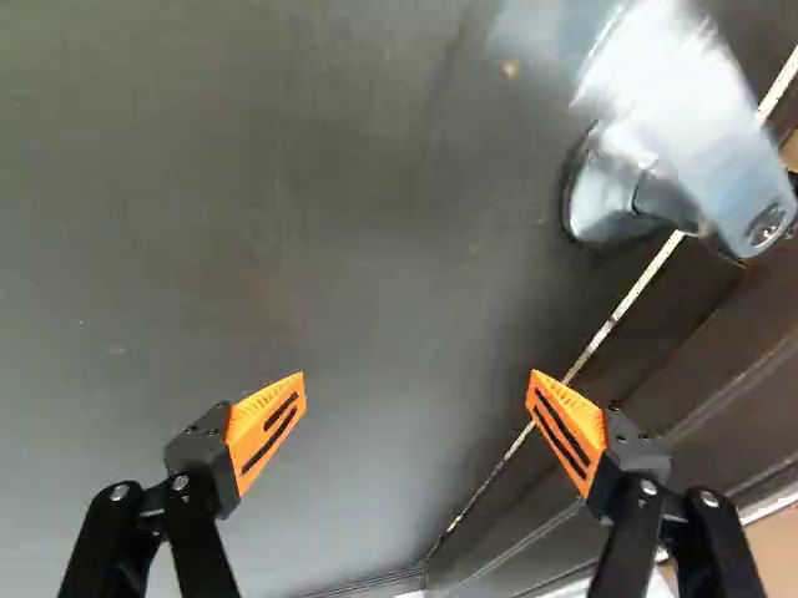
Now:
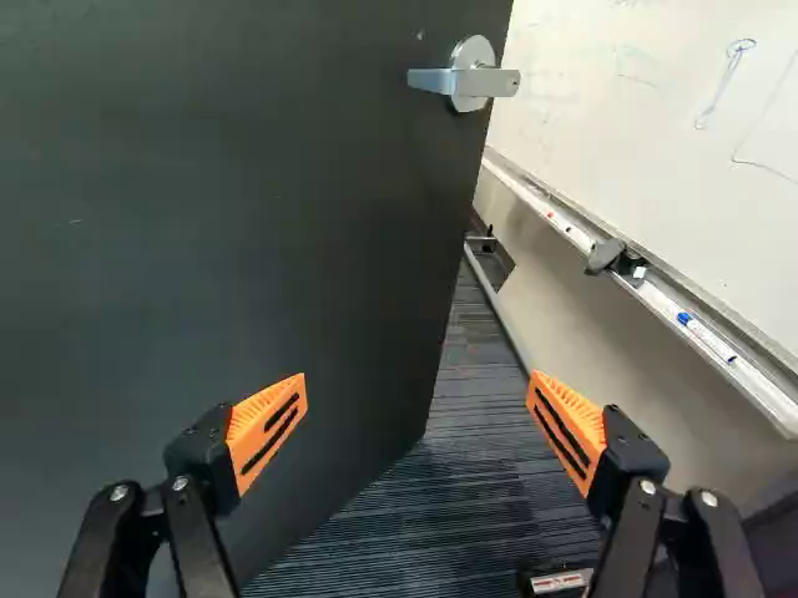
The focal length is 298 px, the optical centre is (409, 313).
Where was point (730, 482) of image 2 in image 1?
hidden
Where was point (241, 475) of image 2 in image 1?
on the gripper
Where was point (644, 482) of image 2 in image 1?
on the gripper
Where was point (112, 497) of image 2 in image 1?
on the gripper
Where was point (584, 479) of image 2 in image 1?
on the gripper
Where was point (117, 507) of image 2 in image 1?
on the gripper
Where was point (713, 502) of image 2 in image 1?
on the gripper
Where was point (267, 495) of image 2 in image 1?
hidden
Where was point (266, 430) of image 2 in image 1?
on the gripper
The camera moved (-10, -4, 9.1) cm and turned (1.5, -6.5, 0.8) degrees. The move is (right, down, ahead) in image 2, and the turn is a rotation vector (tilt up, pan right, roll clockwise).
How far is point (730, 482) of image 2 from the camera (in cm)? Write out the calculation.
In image 1: hidden, so can't triangulate
Estimated depth ~ 60.3 cm
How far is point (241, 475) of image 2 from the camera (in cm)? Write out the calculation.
In image 1: it moves with the camera, so can't triangulate
Estimated depth ~ 12.4 cm
